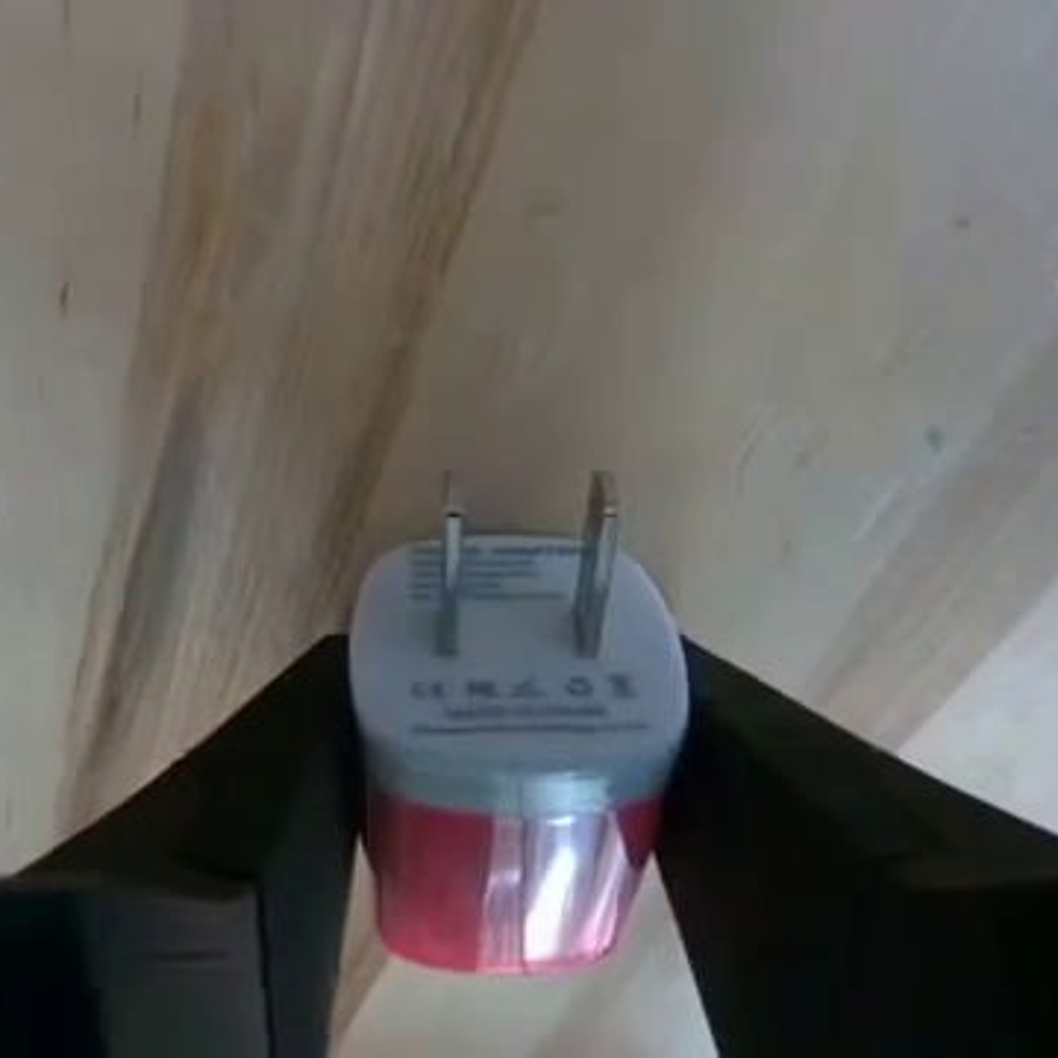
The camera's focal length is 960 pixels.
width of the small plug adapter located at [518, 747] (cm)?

2.8 centimeters

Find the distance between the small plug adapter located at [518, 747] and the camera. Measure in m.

0.082 meters

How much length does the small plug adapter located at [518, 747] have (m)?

0.043 meters

